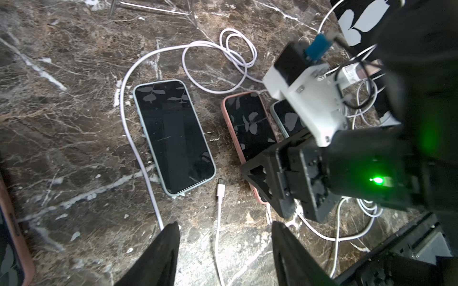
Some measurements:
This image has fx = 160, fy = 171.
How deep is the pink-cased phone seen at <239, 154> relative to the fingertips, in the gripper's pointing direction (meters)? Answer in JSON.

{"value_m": 0.135}

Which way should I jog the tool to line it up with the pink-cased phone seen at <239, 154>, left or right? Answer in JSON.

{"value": "right"}

